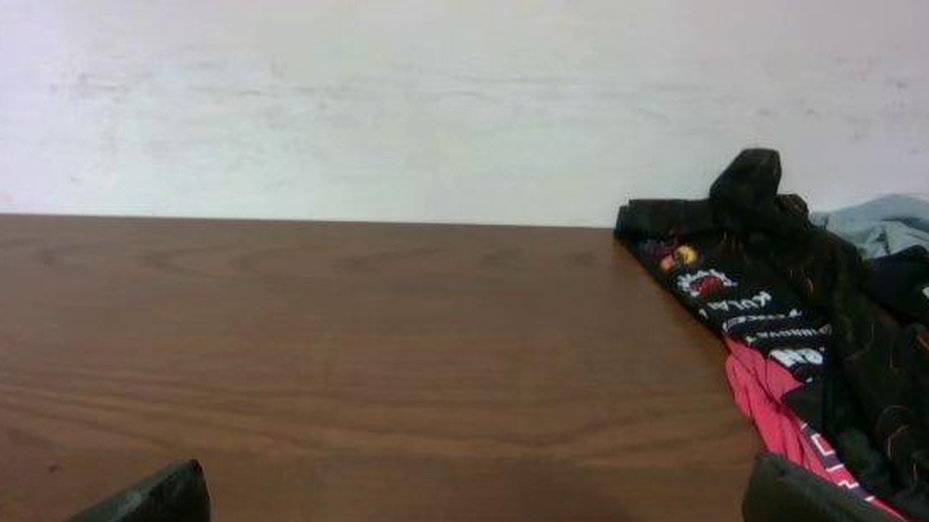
the black cloth at (921, 433) side relative to gripper (left/right): right
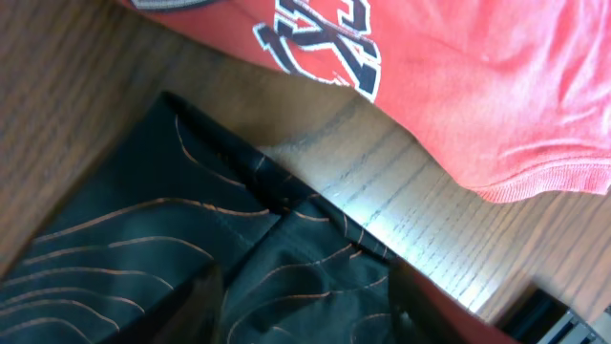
the black cloth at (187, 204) side relative to gripper (left/right): left
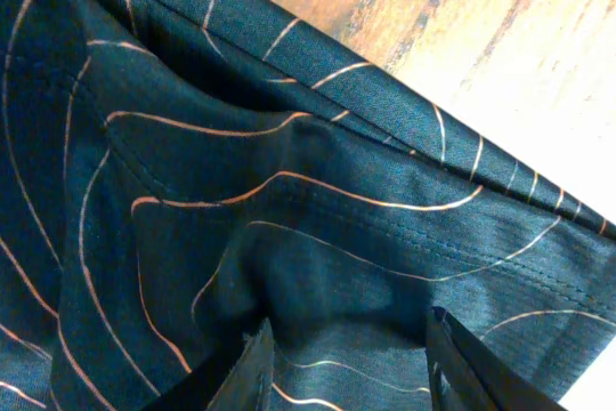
the black cloth at (234, 187) side relative to gripper (left/right): left
